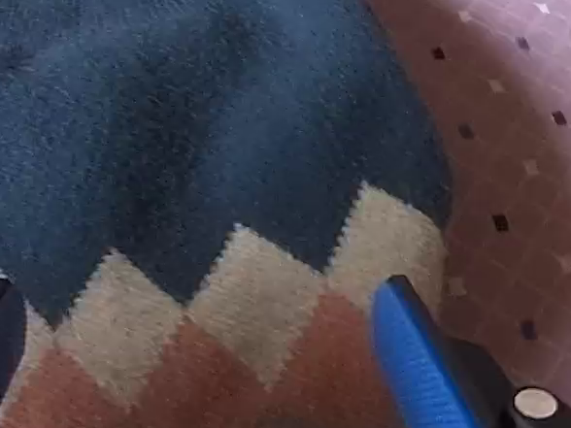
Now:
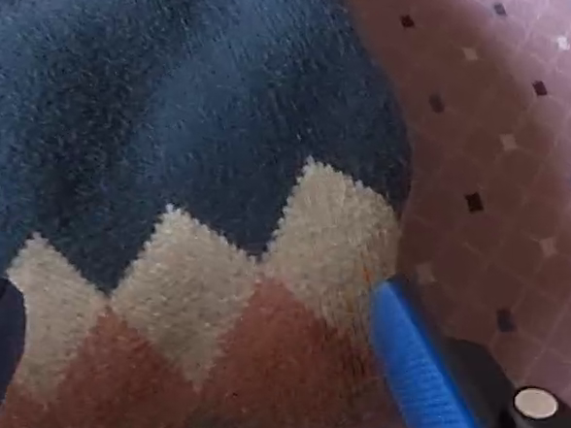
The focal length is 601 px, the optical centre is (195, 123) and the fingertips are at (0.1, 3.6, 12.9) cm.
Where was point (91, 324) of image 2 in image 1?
[171, 332]
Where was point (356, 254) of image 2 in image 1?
[409, 269]
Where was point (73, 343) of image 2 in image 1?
[154, 349]
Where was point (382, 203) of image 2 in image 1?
[429, 224]
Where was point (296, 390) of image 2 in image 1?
[357, 390]
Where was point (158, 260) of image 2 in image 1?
[229, 274]
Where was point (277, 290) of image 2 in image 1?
[339, 301]
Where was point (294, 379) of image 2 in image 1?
[356, 380]
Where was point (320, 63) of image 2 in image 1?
[371, 97]
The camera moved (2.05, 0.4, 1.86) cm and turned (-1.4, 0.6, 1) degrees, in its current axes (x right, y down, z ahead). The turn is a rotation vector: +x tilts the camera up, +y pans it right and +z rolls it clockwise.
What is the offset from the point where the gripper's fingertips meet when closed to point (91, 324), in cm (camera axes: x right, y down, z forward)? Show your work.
Match in image 1: (171, 332)
Lens distortion: small
With the camera's turn undone = (171, 332) rotated by (1.4, -0.6, -1) degrees = (168, 316)
Parallax in x = 168 - 91 = 77 px
Pixels from centre = 168 - 195 = -27 px
Depth = (focal length * move right - pixels from centre * move ahead) / parallax = (601 * 2.05 - (-27) * 1.86) / 77 = (1232.05 - (-50.22)) / 77 = 1282.27 / 77 = 16.7 cm
Right of the camera ≈ -3.0 cm
Down from the camera ≈ 5.8 cm
Offset = (right, down, depth) - fingertips = (-3.0, 5.8, 16.7) - (0.1, 3.6, 12.9) = (-3.1, 2.2, 3.8) cm
Between the fingers? no
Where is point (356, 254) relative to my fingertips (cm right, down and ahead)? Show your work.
Match in image 1: (409, 269)
Lens distortion: too large to triangulate
Estimated depth ≈ 15.0 cm
Right of the camera ≈ 4.2 cm
Down from the camera ≈ 3.4 cm
Offset = (right, down, depth) - fingertips = (4.2, 3.4, 15.0) - (0.1, 3.6, 12.9) = (4.1, -0.2, 2.1) cm
Between the fingers? no
